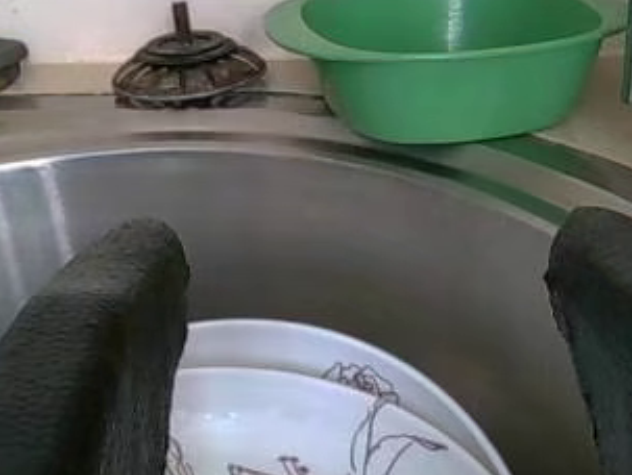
range the surface at (526, 180) to the surface at (512, 278): 42 mm
depth margin the surface at (512, 278) over the surface at (180, 332): 186 mm
the surface at (261, 109) depth beyond the surface at (403, 321): 64 mm
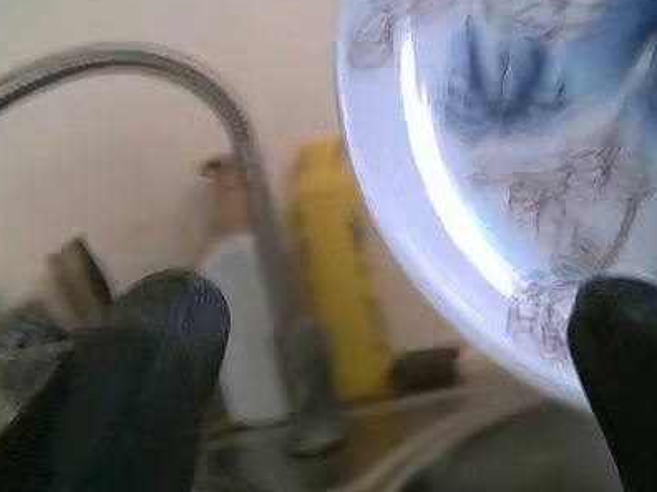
range the surface at (307, 184) to the surface at (408, 153): 298 mm
depth margin the surface at (365, 299) over the surface at (478, 166): 294 mm
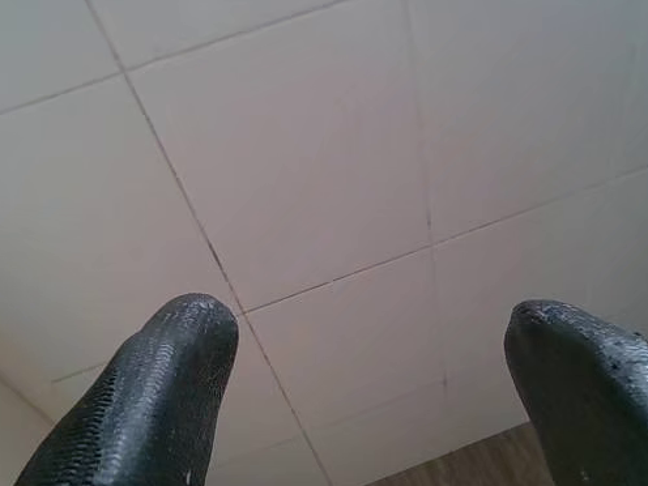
range the surface at (626, 354) to the surface at (422, 216): 420 mm
depth margin the surface at (93, 136) over the surface at (204, 362): 280 mm
